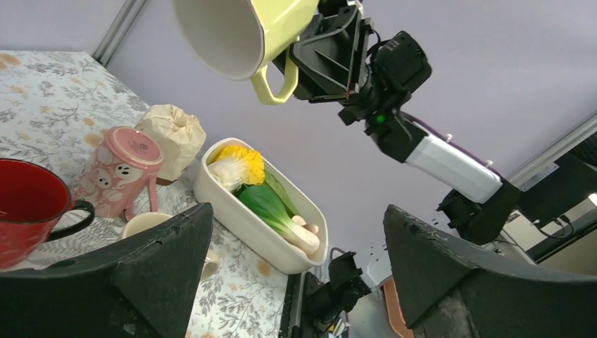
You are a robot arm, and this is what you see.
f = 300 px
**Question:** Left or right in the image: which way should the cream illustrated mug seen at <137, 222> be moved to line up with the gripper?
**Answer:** Right

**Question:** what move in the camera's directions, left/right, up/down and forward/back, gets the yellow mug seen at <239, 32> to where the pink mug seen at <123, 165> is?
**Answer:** Left 19.4 cm, then down 9.6 cm, then forward 18.1 cm

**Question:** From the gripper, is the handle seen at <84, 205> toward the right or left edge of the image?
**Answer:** Left

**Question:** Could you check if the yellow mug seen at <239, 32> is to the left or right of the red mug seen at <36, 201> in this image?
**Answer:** Right

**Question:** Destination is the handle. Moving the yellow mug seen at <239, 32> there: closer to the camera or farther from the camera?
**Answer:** Farther

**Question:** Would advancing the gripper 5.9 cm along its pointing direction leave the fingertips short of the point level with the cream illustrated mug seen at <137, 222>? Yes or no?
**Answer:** Yes

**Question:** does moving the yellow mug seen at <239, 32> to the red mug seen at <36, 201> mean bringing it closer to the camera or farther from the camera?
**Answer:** Farther

